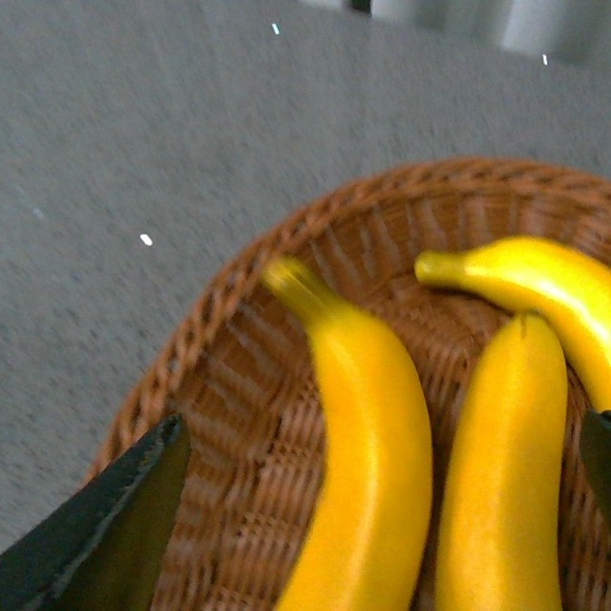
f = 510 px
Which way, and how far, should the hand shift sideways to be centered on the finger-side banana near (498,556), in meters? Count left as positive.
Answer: -0.051
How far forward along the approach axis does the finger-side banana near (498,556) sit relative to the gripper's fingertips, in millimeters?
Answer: 32
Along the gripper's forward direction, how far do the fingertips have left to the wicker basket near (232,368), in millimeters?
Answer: 98
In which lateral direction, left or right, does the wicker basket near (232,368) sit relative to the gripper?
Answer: left
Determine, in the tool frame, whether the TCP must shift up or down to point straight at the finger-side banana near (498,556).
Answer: down
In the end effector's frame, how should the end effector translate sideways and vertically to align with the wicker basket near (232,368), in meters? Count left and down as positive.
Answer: [0.049, 0.059]
